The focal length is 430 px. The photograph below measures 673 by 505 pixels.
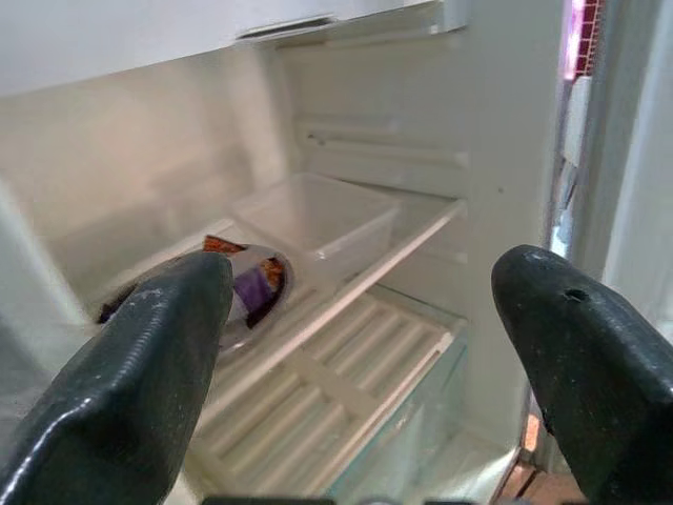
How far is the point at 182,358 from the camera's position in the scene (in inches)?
2.78

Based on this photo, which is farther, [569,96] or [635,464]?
[569,96]

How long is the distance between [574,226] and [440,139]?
15.7 cm

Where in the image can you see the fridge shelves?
[350, 308]

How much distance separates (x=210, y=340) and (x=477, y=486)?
619 mm

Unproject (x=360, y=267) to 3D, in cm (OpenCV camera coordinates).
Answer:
(1.8, 1.4, 38.0)

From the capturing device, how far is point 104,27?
6.48 inches

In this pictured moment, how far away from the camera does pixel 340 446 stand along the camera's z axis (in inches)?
16.16

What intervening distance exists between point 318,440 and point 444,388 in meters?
0.201

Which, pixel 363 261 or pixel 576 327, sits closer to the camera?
pixel 576 327

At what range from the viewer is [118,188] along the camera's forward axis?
439 millimetres

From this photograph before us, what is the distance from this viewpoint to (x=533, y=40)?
34.9 cm

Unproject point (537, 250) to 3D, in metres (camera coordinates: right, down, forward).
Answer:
(0.044, 0.000, 0.094)

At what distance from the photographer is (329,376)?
1.570 feet

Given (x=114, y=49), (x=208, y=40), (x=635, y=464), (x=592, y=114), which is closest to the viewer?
(x=635, y=464)

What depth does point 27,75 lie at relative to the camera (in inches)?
6.18

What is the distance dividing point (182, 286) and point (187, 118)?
44.5 centimetres

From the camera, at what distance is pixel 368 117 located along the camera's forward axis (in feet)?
1.603
